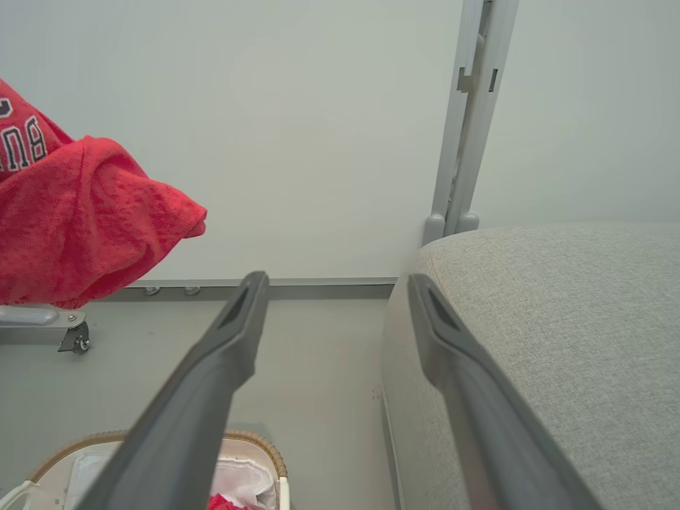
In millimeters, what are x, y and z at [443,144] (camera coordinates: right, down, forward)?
(192, -206, 667)

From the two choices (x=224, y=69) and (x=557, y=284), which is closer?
(x=557, y=284)

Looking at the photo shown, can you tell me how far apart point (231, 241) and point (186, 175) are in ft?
0.532

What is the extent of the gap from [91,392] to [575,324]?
806 mm

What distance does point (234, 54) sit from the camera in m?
0.582

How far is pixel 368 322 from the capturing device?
0.813 metres

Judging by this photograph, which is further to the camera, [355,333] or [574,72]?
[355,333]

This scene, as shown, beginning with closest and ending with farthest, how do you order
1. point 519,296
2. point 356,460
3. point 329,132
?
point 519,296
point 356,460
point 329,132

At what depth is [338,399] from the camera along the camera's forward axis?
0.635m

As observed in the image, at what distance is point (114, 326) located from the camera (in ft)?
2.600

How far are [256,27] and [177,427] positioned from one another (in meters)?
0.649

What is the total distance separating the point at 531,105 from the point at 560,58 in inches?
3.12

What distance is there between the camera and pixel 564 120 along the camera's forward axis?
0.647 metres

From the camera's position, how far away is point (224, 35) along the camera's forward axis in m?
0.567

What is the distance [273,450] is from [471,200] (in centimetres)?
59.2

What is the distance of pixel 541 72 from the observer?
607 millimetres

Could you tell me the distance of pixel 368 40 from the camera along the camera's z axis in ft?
1.908

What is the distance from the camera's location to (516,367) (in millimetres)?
268

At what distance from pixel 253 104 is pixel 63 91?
1.109 feet

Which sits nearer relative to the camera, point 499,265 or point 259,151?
point 499,265

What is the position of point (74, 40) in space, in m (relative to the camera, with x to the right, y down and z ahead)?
(-0.438, -0.356, 0.556)

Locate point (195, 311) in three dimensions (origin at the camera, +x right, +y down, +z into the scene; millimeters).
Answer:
(-363, 141, 844)

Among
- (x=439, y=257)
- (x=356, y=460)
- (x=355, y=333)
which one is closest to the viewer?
(x=439, y=257)
